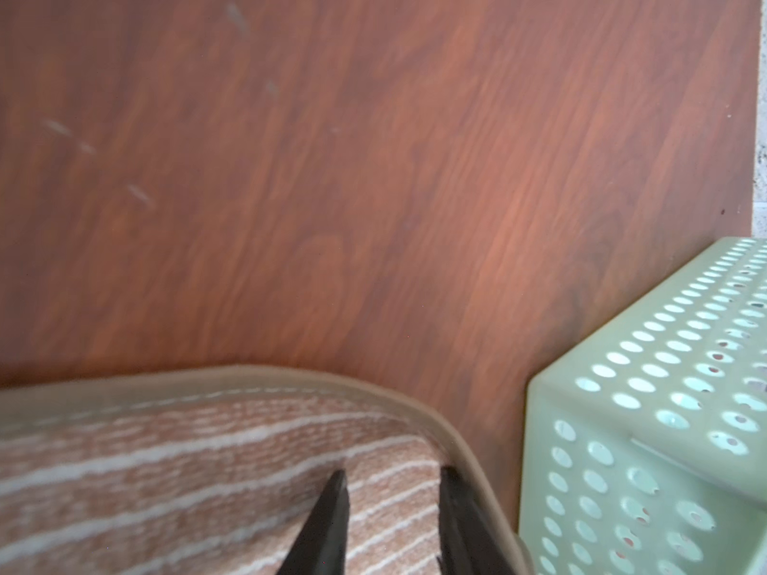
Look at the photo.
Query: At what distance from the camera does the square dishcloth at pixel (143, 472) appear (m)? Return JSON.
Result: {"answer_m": 0.063}
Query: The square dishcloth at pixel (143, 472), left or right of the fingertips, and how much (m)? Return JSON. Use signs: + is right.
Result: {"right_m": -0.050}
